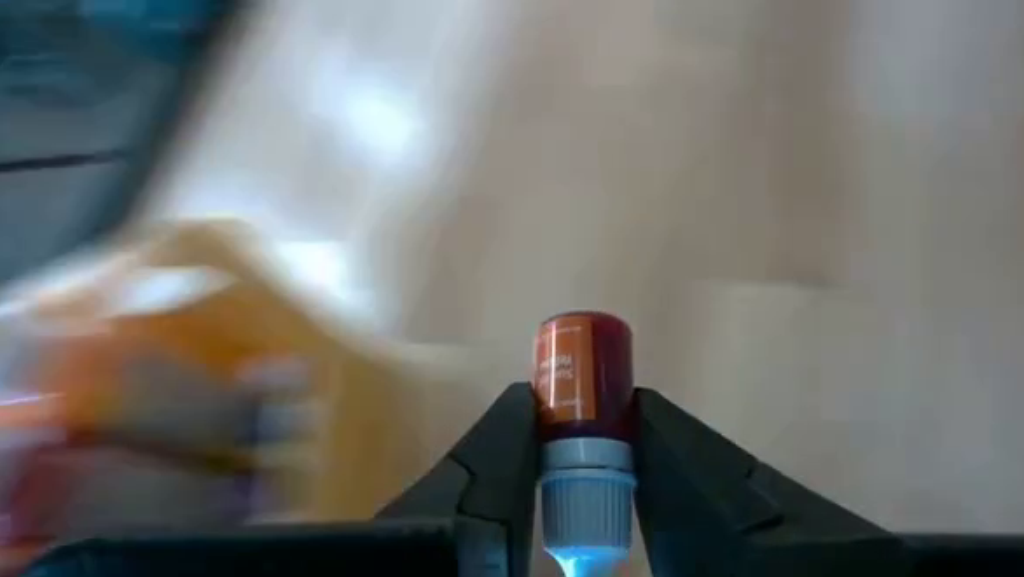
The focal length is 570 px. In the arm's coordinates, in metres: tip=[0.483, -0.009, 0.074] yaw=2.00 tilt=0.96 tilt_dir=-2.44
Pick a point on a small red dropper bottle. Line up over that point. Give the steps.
Small red dropper bottle: at (584, 366)
Spot straight below the gripper: (598, 420)
Gap right in the image ~ 0.003 m
Gap up in the image ~ 0.003 m
Image right, in the arm's axes = (cos(yaw), sin(yaw)) = (cos(2.00), sin(2.00)) = (-0.416, 0.909)
Image up, in the arm's axes = (-sin(yaw), cos(yaw)) = (-0.909, -0.416)
Move = gap right * image right + gap up * image up = 0.003 * (-0.416, 0.909) + 0.003 * (-0.909, -0.416) = (-0.004, 0.001) m
Target = tip + move = (0.483, -0.009) + (-0.004, 0.001) = (0.479, -0.008) m
Length of the move = sqrt((-0.004)**2 + 0.001**2) = 0.004 m
Lined up before moving (within 0.02 m)? 0.004 < 0.02, so yes
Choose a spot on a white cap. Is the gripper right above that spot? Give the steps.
White cap: at (588, 511)
Spot straight below the gripper: (598, 420)
Gap right in the image ~ 0.002 m
Gap up in the image ~ -0.021 m
Image right, in the arm's axes = (cos(yaw), sin(yaw)) = (cos(2.00), sin(2.00)) = (-0.416, 0.909)
Image up, in the arm's axes = (-sin(yaw), cos(yaw)) = (-0.909, -0.416)
Move = gap right * image right + gap up * image up = 0.002 * (-0.416, 0.909) + (-0.021) * (-0.909, -0.416) = (0.018, 0.011) m
Target = tip + move = (0.483, -0.009) + (0.018, 0.011) = (0.501, 0.002) m
Length of the move = sqrt(0.018**2 + 0.011**2) = 0.021 m
Lined up (within 0.02 m)? 0.021 >= 0.02, so no
